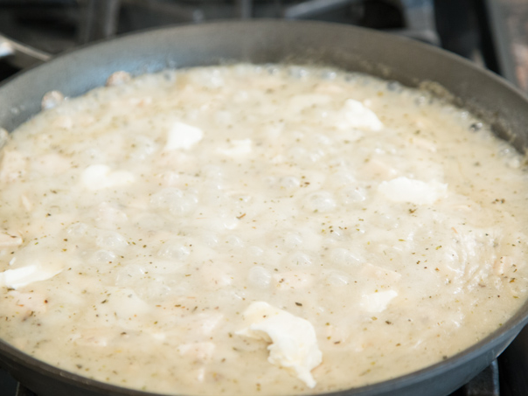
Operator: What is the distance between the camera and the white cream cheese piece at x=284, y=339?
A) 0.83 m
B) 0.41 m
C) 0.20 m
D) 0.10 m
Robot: B
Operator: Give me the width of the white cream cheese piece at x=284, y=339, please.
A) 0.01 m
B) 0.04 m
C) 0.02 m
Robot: C
